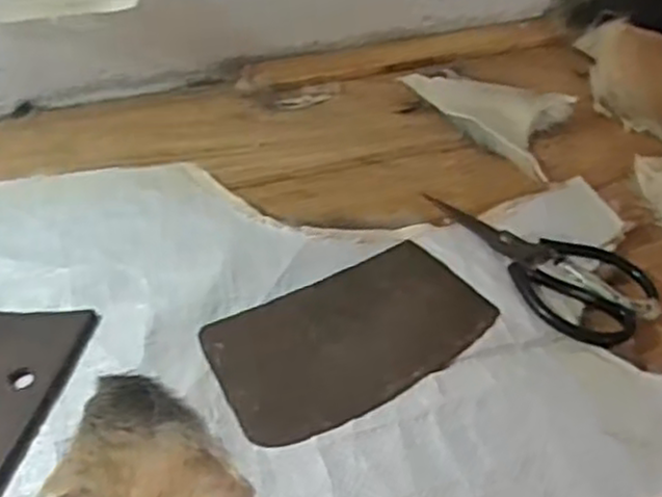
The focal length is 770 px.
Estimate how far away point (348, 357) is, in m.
0.578
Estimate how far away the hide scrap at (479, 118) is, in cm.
77.2
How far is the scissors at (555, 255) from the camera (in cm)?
65.1
